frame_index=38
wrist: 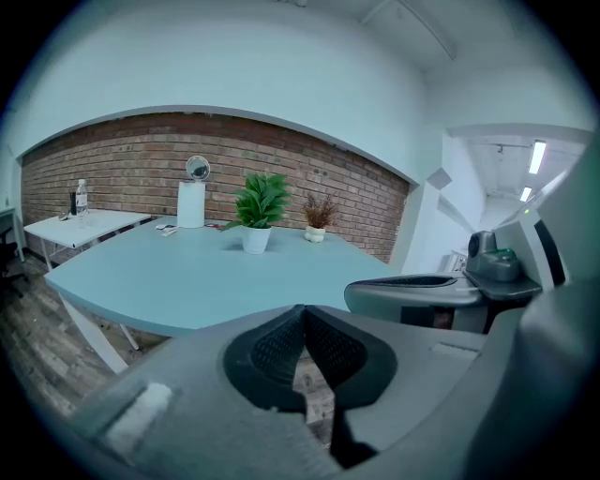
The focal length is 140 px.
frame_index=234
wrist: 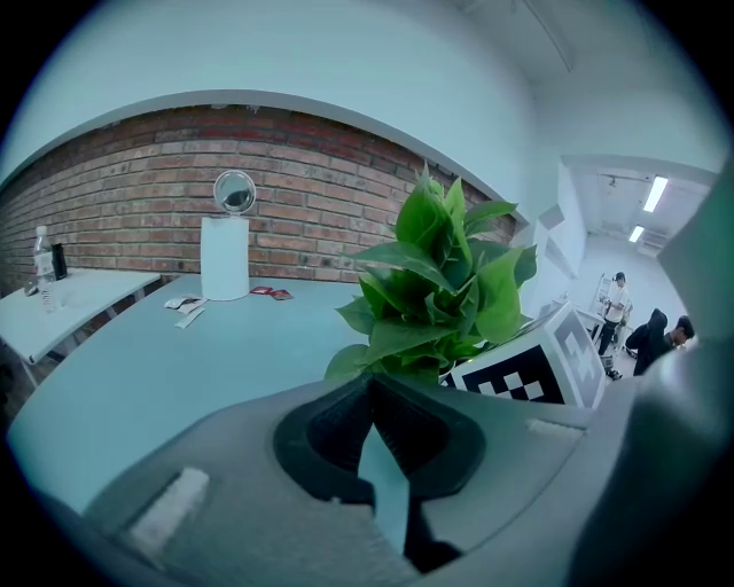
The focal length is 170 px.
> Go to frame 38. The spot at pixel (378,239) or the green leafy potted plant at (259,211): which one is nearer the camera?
the green leafy potted plant at (259,211)
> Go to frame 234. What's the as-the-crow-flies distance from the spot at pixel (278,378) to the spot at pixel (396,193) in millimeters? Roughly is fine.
799 mm
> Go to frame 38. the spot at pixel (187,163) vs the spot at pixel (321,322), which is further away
the spot at pixel (187,163)
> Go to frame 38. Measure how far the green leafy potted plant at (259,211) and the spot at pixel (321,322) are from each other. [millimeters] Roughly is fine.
375 mm
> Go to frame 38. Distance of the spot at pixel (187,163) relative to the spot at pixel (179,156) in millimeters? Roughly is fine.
210 mm
